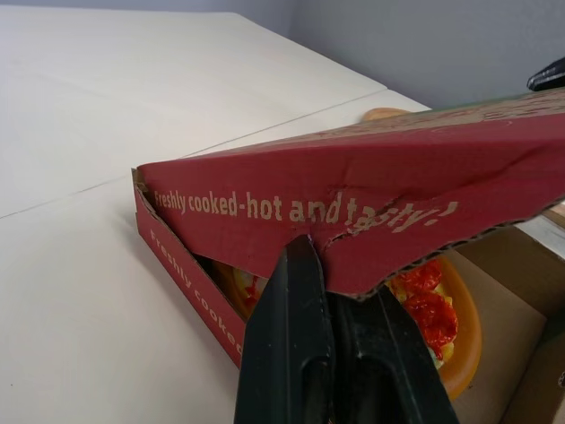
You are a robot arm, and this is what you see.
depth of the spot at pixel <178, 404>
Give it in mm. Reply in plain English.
The spot at pixel <178, 404> sits 153 millimetres from the camera.
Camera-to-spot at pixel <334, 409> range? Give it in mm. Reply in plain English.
The scene depth at the spot at pixel <334, 409> is 64 millimetres.
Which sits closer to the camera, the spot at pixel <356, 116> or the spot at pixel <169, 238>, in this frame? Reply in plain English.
Depth-wise, of the spot at pixel <356, 116> and the spot at pixel <169, 238>, the nearer is the spot at pixel <169, 238>.
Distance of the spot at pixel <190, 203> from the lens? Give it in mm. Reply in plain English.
From the viewpoint of this photo, the spot at pixel <190, 203> is 156 millimetres away.
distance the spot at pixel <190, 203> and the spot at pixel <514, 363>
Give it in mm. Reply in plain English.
In the real scene, the spot at pixel <190, 203> and the spot at pixel <514, 363> are separated by 230 millimetres, point to point.
